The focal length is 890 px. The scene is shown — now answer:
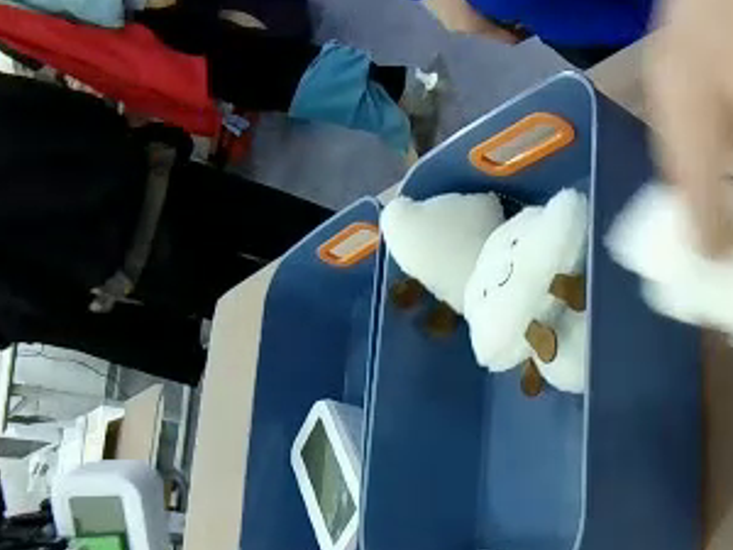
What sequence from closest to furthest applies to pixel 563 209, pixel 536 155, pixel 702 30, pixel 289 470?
pixel 702 30 → pixel 563 209 → pixel 536 155 → pixel 289 470

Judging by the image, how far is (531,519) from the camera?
526 mm

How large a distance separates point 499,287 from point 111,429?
1922 millimetres

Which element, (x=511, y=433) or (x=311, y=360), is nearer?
(x=511, y=433)

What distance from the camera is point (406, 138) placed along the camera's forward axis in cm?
248.6

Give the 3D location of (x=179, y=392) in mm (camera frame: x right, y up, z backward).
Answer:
(-465, -283, -2150)

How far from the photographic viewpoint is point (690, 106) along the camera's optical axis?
293 mm

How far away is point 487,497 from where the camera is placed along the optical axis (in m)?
0.568

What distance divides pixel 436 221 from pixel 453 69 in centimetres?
203.1

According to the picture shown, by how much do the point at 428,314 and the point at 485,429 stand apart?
8.7 centimetres

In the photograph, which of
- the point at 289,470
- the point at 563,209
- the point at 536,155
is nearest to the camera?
the point at 563,209

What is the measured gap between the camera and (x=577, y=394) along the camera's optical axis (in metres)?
0.518

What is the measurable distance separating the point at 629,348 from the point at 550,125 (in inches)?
6.60

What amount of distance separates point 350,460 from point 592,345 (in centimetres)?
28.3

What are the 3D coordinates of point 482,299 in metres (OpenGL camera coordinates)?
(0.068, -0.014, -0.521)

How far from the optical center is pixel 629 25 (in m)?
0.682

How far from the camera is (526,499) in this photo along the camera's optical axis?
0.533 meters

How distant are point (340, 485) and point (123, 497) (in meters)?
0.158

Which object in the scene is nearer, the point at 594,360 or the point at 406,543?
the point at 594,360

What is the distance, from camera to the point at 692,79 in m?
0.294

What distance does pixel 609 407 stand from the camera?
0.388 meters

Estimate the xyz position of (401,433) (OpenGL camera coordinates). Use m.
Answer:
(0.022, -0.101, -0.556)
